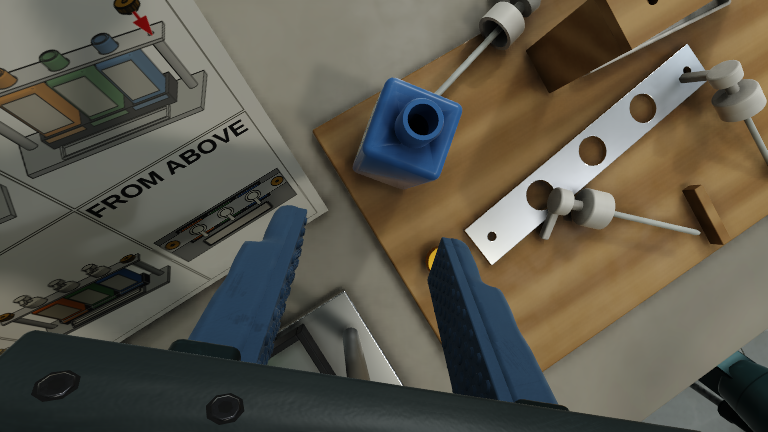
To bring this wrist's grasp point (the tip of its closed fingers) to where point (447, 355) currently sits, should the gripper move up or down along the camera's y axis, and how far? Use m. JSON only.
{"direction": "down", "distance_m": 0.030}

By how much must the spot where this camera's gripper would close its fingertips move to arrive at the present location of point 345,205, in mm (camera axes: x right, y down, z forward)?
(-28, -20, 200)

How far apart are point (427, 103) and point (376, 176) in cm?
10.8

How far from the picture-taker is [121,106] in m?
0.18

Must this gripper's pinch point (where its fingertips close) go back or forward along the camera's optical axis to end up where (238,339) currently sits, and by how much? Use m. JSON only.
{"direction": "back", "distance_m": 0.071}

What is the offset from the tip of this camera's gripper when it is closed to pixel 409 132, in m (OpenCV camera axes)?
(0.019, -0.056, 0.065)

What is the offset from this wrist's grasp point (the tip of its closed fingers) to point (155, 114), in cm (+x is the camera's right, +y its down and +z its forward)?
(-10.3, -5.9, 4.2)

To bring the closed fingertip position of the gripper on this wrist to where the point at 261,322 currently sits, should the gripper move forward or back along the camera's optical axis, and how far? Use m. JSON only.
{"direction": "back", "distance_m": 0.064}

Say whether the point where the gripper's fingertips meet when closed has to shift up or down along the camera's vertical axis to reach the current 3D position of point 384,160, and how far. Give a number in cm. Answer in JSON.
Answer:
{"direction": "up", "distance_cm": 4.4}

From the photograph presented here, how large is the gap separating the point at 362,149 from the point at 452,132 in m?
0.06

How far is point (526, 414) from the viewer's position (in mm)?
66

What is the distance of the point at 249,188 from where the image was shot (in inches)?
10.64

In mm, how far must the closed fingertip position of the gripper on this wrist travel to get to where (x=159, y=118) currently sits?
126

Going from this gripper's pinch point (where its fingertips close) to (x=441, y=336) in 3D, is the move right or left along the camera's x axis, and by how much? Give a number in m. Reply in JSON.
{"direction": "right", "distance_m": 0.023}

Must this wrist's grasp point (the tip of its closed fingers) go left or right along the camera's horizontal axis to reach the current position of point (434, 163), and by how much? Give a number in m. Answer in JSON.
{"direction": "right", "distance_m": 0.035}

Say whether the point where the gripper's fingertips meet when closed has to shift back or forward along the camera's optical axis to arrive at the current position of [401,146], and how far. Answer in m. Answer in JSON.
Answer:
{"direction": "forward", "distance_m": 0.087}

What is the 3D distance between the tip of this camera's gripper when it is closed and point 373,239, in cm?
20.4

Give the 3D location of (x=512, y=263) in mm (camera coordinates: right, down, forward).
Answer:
(115, 42, 365)

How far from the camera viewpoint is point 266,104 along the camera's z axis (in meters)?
0.34

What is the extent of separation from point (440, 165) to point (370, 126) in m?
0.05
